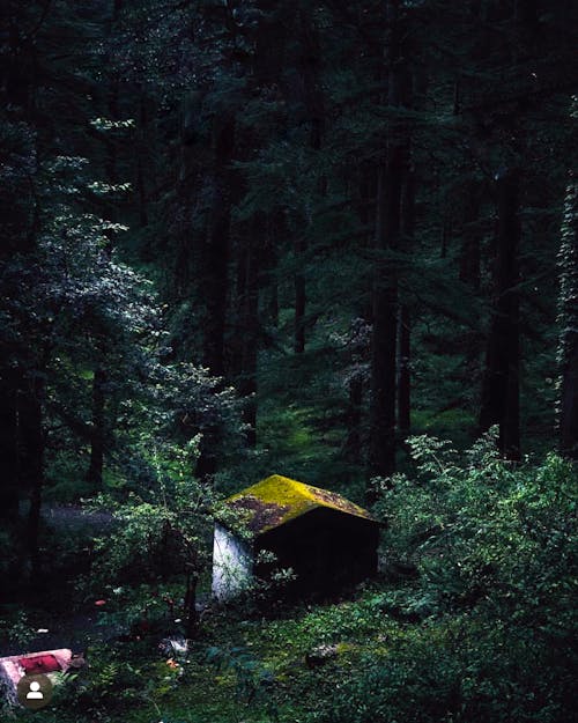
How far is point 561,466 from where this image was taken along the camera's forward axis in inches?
302

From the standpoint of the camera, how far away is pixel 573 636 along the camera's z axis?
6.08 m

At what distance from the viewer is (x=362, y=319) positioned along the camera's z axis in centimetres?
1905

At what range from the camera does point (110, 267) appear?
41.6 feet

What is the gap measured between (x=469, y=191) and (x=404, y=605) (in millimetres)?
14631

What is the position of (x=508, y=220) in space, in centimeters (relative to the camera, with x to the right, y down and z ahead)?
(504, -325, 1658)

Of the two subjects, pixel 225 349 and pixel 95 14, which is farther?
pixel 95 14

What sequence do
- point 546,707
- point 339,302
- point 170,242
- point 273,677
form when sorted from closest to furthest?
point 546,707 → point 273,677 → point 339,302 → point 170,242

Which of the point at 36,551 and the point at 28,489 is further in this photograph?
the point at 28,489

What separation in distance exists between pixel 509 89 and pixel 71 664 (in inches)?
445

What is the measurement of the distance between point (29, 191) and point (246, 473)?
9711mm

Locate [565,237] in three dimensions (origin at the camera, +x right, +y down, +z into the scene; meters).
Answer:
(4.30, -1.92, 11.20)

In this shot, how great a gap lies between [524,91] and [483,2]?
7070 mm

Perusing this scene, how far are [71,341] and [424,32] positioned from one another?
28.7ft

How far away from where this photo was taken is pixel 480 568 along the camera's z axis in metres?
7.50

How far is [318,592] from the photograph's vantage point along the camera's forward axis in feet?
36.0

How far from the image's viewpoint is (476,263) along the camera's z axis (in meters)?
26.4

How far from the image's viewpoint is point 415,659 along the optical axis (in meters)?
7.00

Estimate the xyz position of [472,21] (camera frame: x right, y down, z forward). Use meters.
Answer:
(3.47, -6.44, 13.65)

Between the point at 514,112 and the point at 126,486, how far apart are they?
9.66 meters

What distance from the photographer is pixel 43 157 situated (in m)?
12.8

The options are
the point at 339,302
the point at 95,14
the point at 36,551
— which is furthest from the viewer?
the point at 95,14

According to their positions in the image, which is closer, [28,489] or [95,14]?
[28,489]
